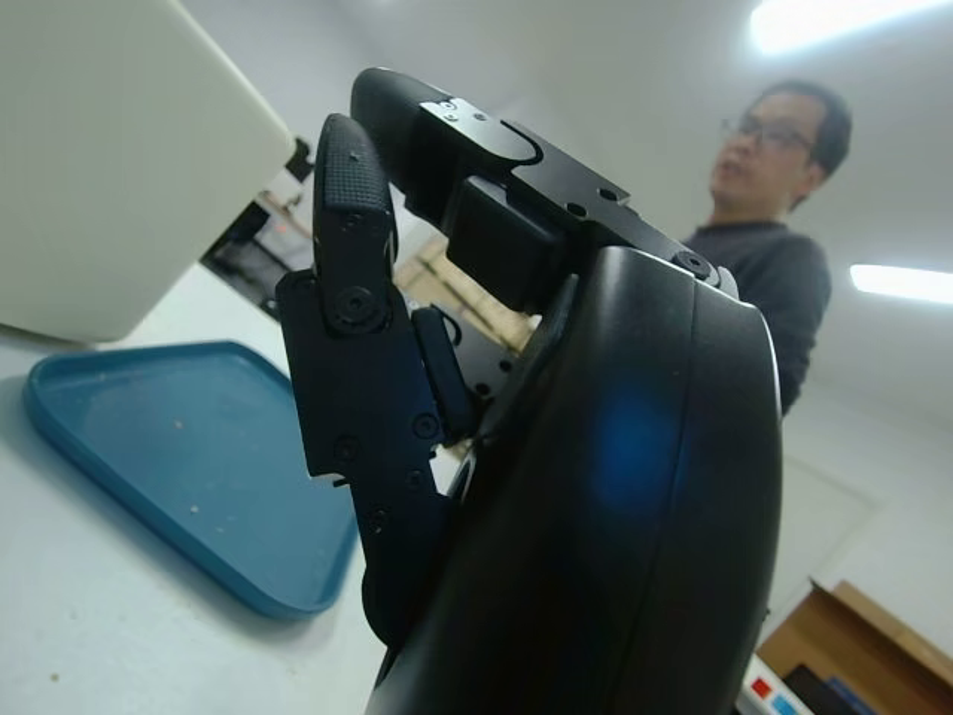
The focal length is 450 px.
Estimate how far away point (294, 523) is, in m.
0.26
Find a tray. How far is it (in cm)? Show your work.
Position in the image: (166, 449)
Edges: (96, 351), (349, 562)
Span in the image = √((349 - 96)² + (562 - 351)²) = 329 px
Actual span ≈ 18.2 cm
Distance from the camera = focal length × actual span / span in the image = 450 × 18.2 / 329 = 24.9 cm
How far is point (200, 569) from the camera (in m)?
0.19
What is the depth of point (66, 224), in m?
0.21
